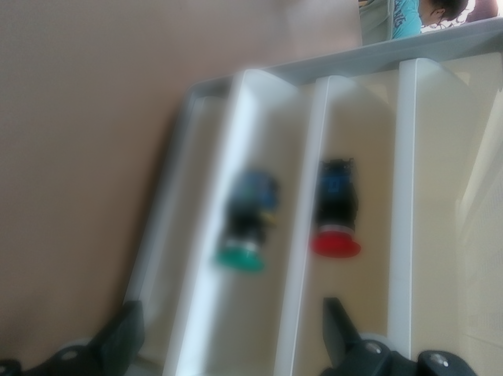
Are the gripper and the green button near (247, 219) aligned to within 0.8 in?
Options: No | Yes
No
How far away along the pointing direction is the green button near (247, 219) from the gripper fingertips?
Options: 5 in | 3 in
3 in
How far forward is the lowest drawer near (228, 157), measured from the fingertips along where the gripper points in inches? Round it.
4 in.
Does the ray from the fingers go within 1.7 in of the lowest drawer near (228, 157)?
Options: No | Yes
No
